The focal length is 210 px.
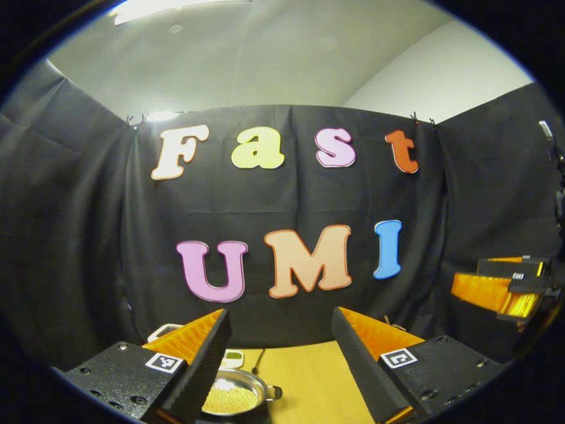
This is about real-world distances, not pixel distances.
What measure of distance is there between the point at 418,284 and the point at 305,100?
2.244 metres

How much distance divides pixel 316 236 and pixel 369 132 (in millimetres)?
635

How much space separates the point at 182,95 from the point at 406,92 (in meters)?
2.116

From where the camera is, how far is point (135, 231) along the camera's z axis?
0.741 meters

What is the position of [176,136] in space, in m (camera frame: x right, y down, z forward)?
(-0.511, -0.422, 0.843)

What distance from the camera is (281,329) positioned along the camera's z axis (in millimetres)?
729

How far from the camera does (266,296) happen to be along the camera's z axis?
29.00 inches

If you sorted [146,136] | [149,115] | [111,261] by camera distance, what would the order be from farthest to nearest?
[149,115] → [146,136] → [111,261]

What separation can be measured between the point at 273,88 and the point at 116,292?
2283mm

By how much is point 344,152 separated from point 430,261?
0.756 m

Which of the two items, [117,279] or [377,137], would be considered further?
[377,137]

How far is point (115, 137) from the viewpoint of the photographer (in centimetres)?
70.4

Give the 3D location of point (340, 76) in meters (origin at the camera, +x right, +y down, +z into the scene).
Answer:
(0.588, -1.532, 1.564)

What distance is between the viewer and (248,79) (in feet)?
5.269

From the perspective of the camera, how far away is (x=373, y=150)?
86.1 centimetres

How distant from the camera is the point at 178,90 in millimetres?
1571

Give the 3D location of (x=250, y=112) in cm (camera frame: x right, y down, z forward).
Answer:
(-15.3, -55.1, 87.9)

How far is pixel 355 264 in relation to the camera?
0.785m

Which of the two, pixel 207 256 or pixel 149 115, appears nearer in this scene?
pixel 207 256

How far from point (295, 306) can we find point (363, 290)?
30.4cm

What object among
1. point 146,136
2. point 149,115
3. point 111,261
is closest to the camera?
point 111,261

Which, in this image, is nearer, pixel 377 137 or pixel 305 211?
pixel 305 211

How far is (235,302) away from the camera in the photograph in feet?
2.385
